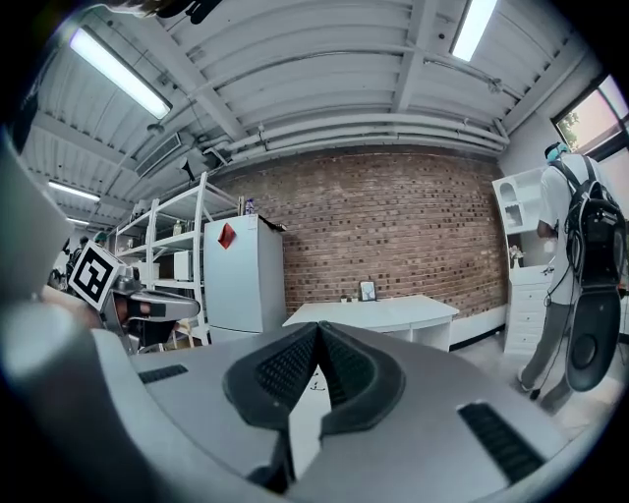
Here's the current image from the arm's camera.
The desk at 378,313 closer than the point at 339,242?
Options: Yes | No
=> Yes
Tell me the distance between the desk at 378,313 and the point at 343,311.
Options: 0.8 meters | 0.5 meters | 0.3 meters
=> 0.3 meters
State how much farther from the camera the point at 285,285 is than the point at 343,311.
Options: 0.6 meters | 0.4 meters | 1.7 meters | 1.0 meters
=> 0.4 meters
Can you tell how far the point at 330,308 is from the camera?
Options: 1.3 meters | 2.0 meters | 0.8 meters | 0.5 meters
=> 1.3 meters
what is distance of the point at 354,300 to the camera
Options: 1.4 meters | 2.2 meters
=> 1.4 meters
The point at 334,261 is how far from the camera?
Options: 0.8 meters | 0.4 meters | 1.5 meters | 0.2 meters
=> 1.5 meters
